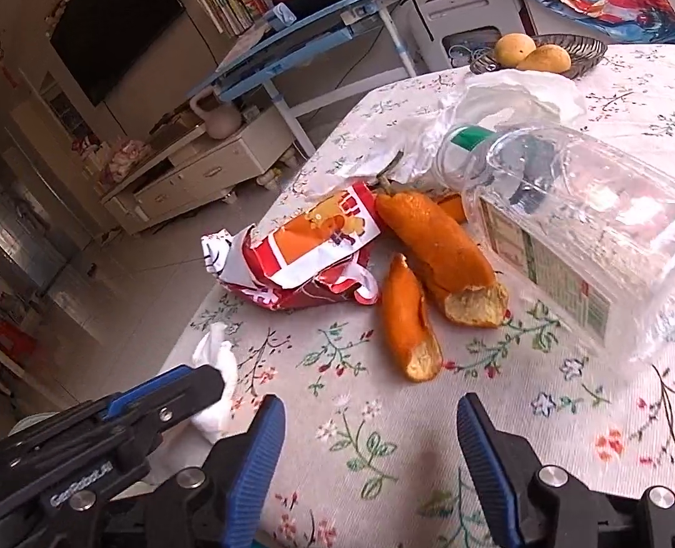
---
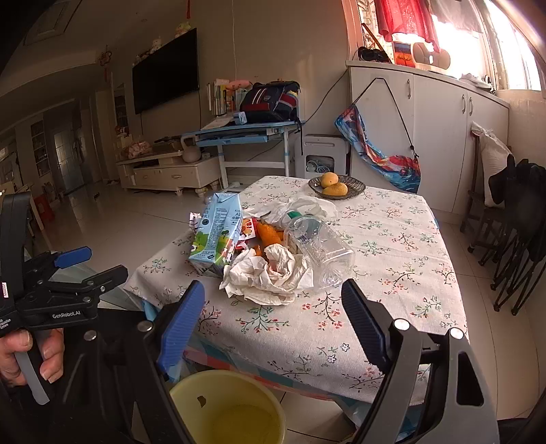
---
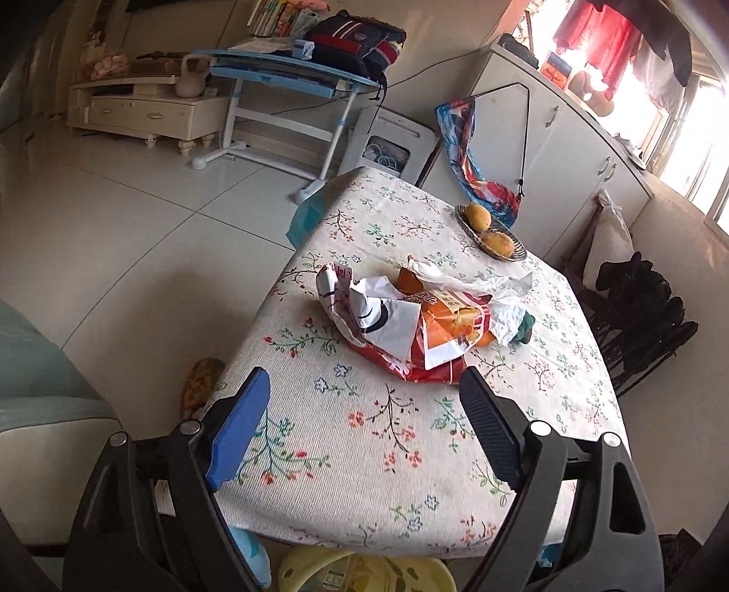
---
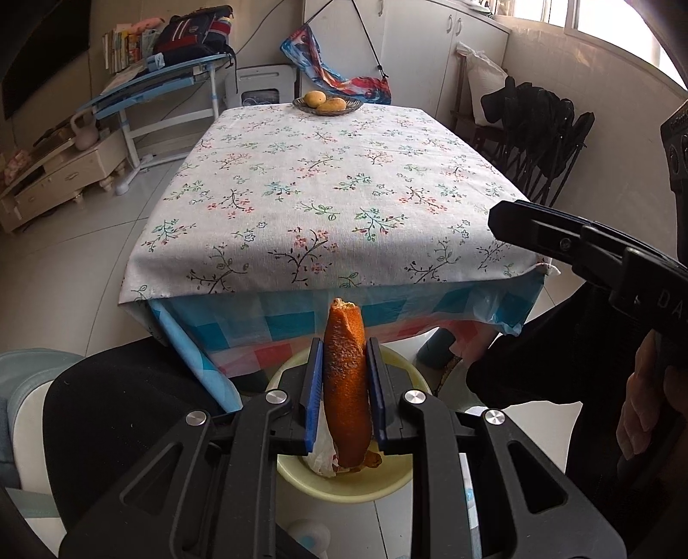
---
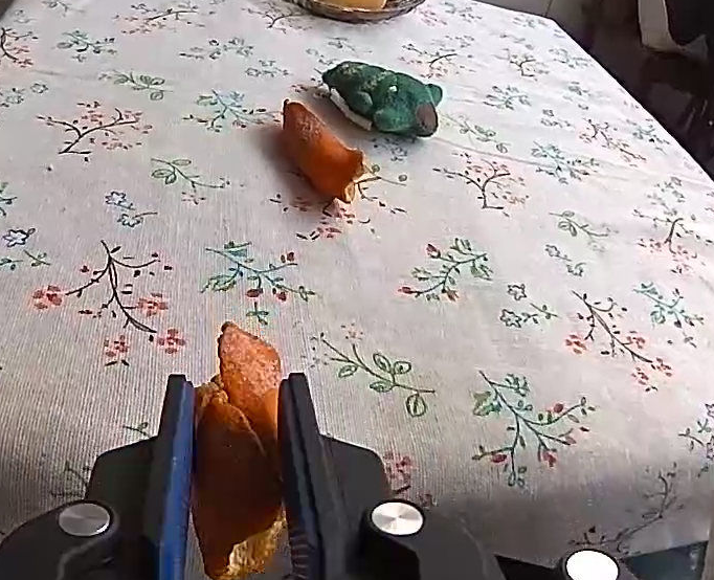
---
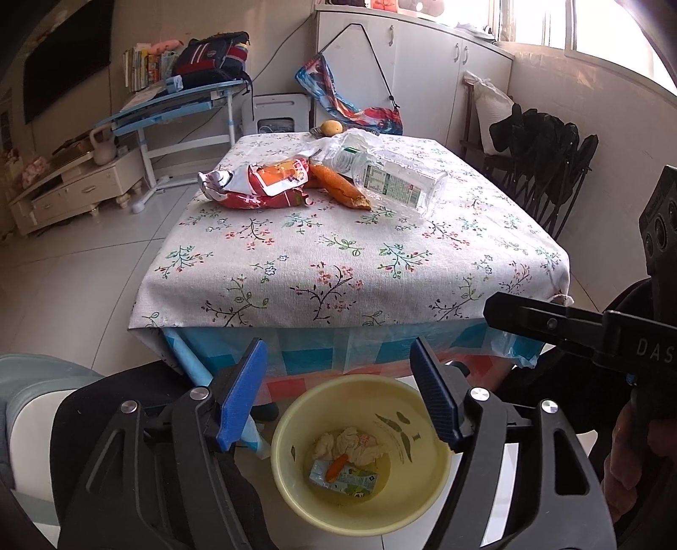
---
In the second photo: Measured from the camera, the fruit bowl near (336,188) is 0.5 m away.
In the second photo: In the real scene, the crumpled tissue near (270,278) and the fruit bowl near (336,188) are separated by 0.3 m, point to point.
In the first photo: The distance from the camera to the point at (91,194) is 3.1 m.
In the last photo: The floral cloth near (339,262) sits 0.2 m from the camera.
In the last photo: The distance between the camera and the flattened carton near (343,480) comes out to 0.4 m.
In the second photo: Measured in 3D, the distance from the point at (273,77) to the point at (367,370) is 1.8 m.
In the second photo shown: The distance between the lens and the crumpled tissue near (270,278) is 0.2 m.
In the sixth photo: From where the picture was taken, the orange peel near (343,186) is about 0.3 m away.
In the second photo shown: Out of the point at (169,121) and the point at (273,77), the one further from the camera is the point at (169,121).
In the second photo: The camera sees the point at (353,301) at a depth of 0.1 m.
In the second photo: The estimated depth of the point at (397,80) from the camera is 0.8 m.
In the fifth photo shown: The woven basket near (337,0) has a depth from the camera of 0.5 m.
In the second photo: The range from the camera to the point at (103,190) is 2.7 m.
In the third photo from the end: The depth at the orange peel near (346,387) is 0.1 m.
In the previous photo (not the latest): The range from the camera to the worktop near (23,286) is 0.2 m.
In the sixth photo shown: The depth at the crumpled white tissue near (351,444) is 0.4 m.
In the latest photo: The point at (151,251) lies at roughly 0.9 m from the camera.
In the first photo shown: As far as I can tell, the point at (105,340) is 1.7 m from the camera.
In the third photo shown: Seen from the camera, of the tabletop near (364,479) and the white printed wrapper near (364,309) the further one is the white printed wrapper.
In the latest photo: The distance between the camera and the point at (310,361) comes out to 0.3 m.
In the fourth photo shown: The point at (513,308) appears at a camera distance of 0.3 m.
